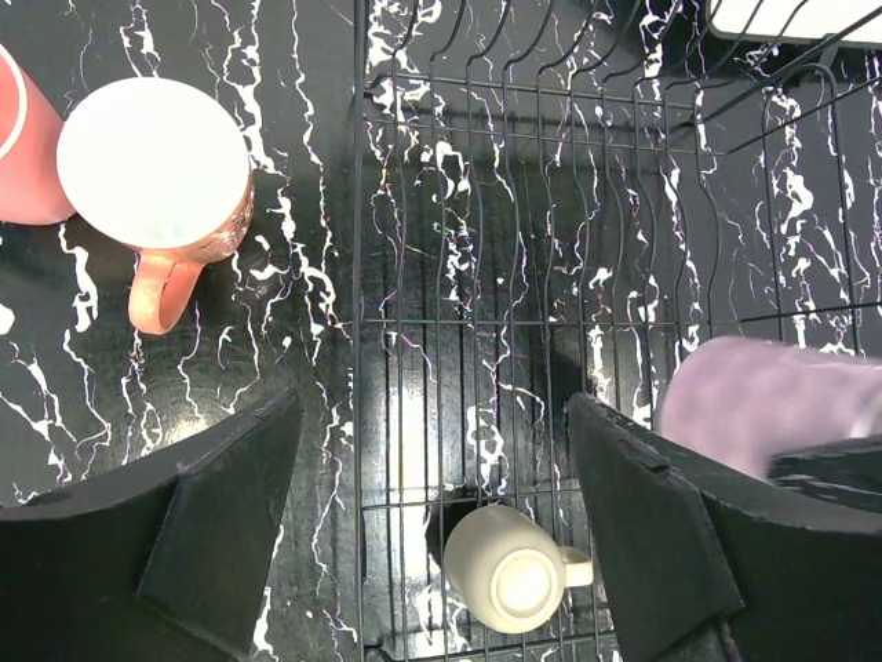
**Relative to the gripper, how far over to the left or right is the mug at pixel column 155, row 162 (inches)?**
Left 5.3 inches

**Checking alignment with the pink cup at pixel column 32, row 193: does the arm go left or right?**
Left

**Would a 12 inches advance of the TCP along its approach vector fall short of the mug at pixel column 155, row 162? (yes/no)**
No

